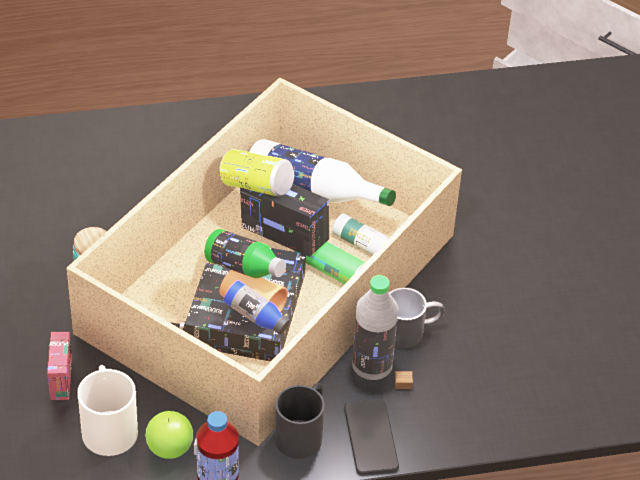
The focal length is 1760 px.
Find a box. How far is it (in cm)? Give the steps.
Pixel: (59, 366)
Opposite edges: (57, 399), (62, 332)
Size in pixels = √((62 − 57)² + (399 − 332)²) = 67 px
True size ≈ 11.3 cm
Depth = focal length × true size ÷ size in pixels = 1760 × 11.3 ÷ 67 = 296.8 cm
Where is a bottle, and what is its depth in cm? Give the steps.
Pixel: (242, 255)
Opposite edges: (239, 272), (251, 239)
Size in pixels = √((251 − 239)² + (272 − 239)²) = 35 px
True size ≈ 5.9 cm
Depth = focal length × true size ÷ size in pixels = 1760 × 5.9 ÷ 35 = 296.7 cm
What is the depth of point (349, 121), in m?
3.21
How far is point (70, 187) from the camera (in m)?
3.29
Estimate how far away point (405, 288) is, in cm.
304.8
